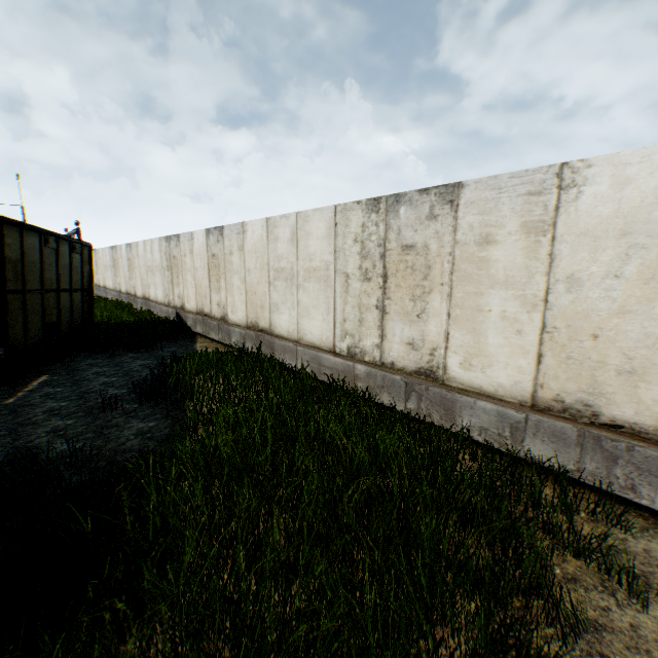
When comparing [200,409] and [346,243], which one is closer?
[200,409]

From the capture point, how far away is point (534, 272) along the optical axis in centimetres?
402

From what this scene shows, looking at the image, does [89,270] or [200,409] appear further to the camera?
[89,270]

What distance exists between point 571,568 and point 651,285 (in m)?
2.81

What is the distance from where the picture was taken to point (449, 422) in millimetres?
5066

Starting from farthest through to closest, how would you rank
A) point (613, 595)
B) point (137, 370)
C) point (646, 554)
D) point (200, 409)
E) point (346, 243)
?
point (137, 370) → point (346, 243) → point (200, 409) → point (646, 554) → point (613, 595)

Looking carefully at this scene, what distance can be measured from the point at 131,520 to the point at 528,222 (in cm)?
537

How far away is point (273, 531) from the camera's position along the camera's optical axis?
2.79 m

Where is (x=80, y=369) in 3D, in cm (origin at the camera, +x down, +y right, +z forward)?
(104, -633, 839)

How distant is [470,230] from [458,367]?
1960mm

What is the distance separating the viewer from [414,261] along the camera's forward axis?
5.21 meters

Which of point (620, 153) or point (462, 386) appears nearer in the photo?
point (620, 153)

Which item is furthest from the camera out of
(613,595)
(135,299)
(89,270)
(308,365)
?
(135,299)

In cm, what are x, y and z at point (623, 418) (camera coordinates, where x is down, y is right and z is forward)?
(98, 320, 357)

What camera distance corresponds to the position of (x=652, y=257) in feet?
10.7

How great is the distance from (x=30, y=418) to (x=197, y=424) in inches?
129

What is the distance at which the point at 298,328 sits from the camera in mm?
7680

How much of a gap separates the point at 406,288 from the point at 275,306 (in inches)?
155

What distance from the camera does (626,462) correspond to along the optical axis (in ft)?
11.7

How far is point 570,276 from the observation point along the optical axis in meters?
3.77

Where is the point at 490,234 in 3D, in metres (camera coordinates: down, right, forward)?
(-1.24, 2.13, 4.34)

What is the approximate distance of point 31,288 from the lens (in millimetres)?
8453

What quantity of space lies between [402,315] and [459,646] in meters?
4.06
